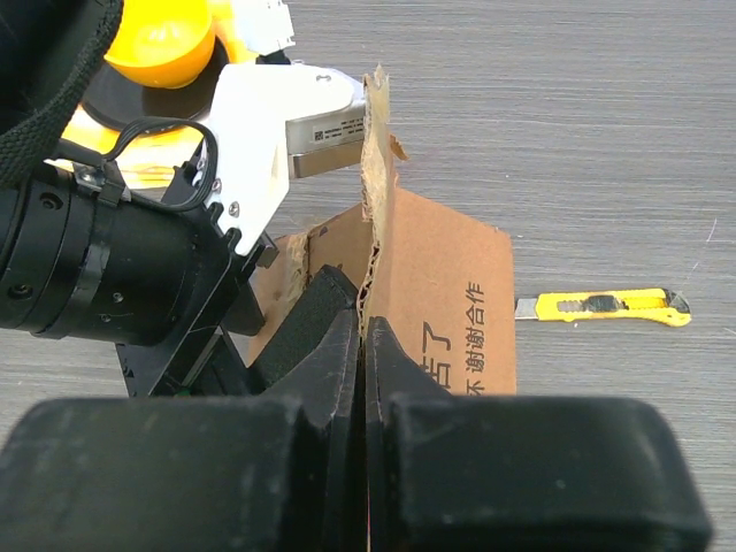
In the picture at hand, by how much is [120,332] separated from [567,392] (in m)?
0.323

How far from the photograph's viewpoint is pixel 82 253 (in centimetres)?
14.2

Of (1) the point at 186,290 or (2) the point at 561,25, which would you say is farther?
(2) the point at 561,25

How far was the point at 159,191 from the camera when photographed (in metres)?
0.427

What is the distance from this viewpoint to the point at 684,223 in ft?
1.351

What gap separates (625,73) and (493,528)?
57.1cm

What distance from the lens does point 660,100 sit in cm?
46.4

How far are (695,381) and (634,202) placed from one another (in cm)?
16.5

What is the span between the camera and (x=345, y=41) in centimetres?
49.4

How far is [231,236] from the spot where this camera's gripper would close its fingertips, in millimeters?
62

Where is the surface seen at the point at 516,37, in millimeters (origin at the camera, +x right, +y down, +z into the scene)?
(164, -265, 497)

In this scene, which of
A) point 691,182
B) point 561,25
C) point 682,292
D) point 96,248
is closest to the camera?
point 96,248

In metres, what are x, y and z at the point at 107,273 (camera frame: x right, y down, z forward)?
(-0.087, -0.001, 0.148)

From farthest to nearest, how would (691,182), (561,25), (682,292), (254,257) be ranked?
(561,25) → (691,182) → (682,292) → (254,257)

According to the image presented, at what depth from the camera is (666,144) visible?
0.444 meters

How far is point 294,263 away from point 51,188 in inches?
5.34

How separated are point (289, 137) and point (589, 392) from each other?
0.319m

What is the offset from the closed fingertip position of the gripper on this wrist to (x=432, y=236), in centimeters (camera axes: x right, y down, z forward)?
(3.1, -3.6, 5.5)

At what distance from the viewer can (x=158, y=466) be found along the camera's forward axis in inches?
1.22

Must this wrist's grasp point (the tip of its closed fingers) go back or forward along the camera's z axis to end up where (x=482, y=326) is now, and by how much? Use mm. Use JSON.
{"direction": "forward", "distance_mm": 49}

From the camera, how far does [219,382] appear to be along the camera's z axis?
178mm

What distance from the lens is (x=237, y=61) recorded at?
468 millimetres

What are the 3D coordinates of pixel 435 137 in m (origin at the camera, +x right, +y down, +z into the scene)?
(0.065, -0.137, 0.448)

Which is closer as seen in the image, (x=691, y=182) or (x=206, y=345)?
(x=206, y=345)

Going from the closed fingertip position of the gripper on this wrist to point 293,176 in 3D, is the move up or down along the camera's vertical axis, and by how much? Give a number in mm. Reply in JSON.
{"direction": "up", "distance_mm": 54}

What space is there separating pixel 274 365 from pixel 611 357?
309mm

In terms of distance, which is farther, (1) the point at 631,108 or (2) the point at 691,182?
(1) the point at 631,108
